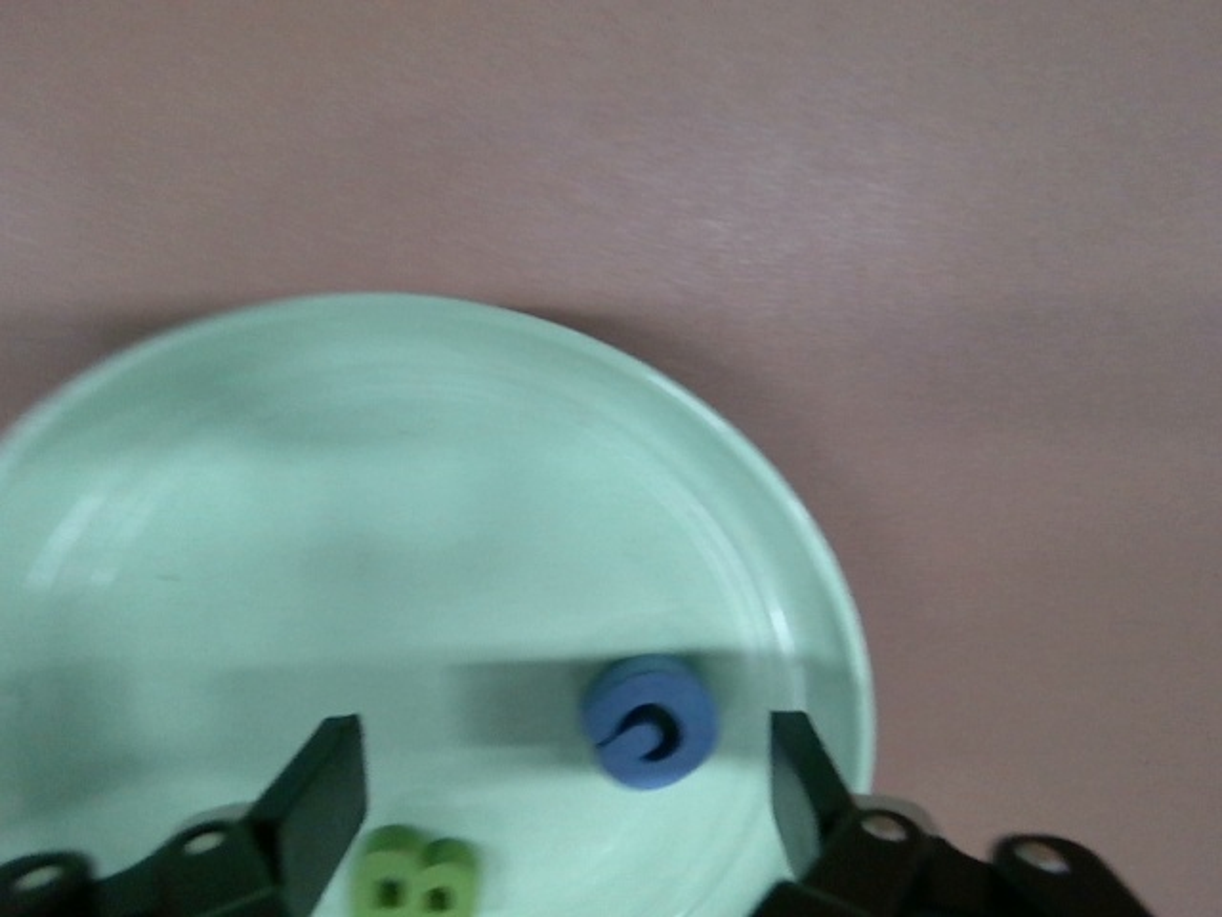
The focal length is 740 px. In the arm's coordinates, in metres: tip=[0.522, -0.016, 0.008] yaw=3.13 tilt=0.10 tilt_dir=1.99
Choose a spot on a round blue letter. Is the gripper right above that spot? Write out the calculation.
Round blue letter: at (648, 721)
Going straight down, the gripper lands at: (567, 707)
Gap right in the picture ≈ 0.019 m
Gap up in the picture ≈ -0.002 m
Picture right, in the arm's axes = (cos(yaw), sin(yaw)) = (cos(3.13), sin(3.13)) = (-1.000, 0.012)
Picture up, in the arm's axes = (-sin(yaw), cos(yaw)) = (-0.012, -1.000)
Move = gap right * picture right + gap up * picture up = 0.019 * (-1.000, 0.012) + (-0.002) * (-0.012, -1.000) = (-0.019, 0.002) m
Target = tip + move = (0.522, -0.016) + (-0.019, 0.002) = (0.503, -0.014) m
Distance to move = sqrt((-0.019)^2 + 0.002^2) = 0.019 m
Lined up (within 0.02 m)? 0.019 < 0.02, so yes
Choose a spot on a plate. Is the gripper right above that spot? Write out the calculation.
Plate: at (287, 497)
Going straight down, the gripper lands at: (567, 707)
Gap right in the picture ≈ -0.059 m
Gap up in the picture ≈ 0.052 m
Picture right, in the arm's axes = (cos(yaw), sin(yaw)) = (cos(3.13), sin(3.13)) = (-1.000, 0.012)
Picture up, in the arm's axes = (-sin(yaw), cos(yaw)) = (-0.012, -1.000)
Move = gap right * picture right + gap up * picture up = -0.059 * (-1.000, 0.012) + 0.052 * (-0.012, -1.000) = (0.058, -0.053) m
Target = tip + move = (0.522, -0.016) + (0.058, -0.053) = (0.580, -0.069) m
Distance to move = sqrt(0.058^2 + (-0.053)^2) = 0.079 m
Lined up (within 0.02 m)? 0.079 >= 0.02, so no
